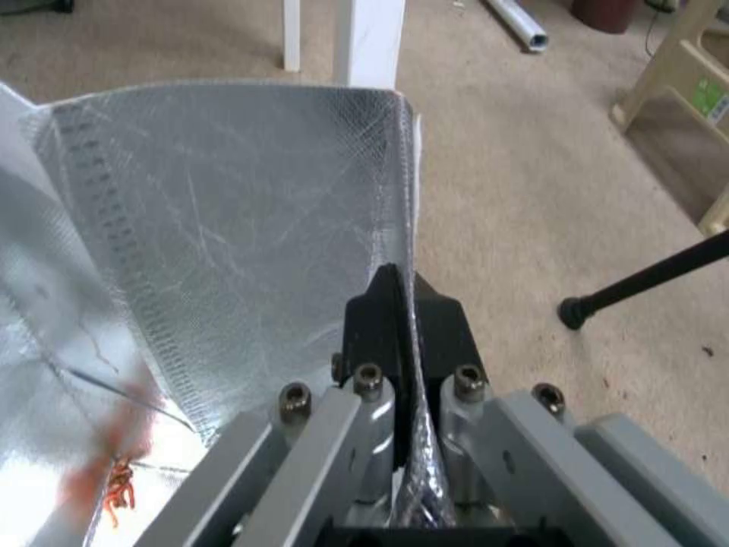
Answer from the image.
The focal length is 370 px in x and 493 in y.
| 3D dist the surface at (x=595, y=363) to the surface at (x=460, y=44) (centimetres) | 69.5 |
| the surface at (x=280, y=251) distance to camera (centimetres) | 16.9 |
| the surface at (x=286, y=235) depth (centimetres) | 16.6 |
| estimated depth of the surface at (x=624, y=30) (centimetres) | 115.5 |
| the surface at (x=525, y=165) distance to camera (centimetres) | 63.3 |
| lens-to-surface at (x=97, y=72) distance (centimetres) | 61.6 |
